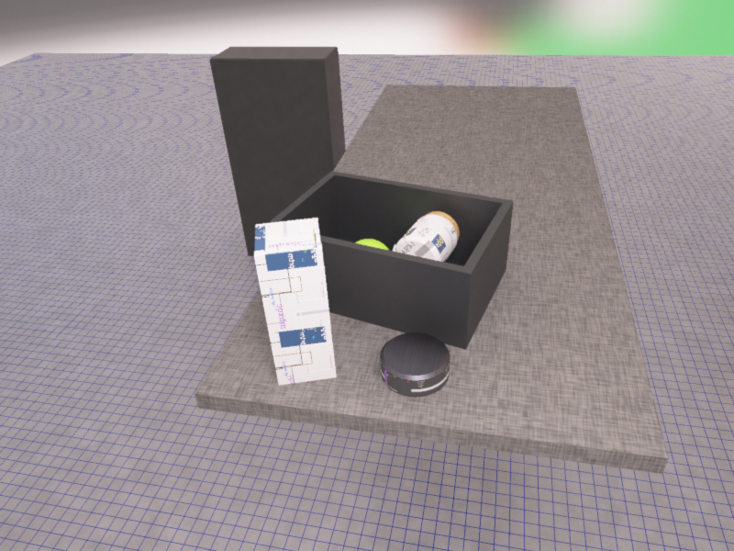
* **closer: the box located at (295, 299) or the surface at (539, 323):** the box located at (295, 299)
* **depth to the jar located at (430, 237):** 0.787m
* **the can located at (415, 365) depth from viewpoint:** 0.679m
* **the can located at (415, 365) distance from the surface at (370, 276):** 0.139m
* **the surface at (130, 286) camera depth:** 2.256m
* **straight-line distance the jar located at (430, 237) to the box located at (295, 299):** 0.235m
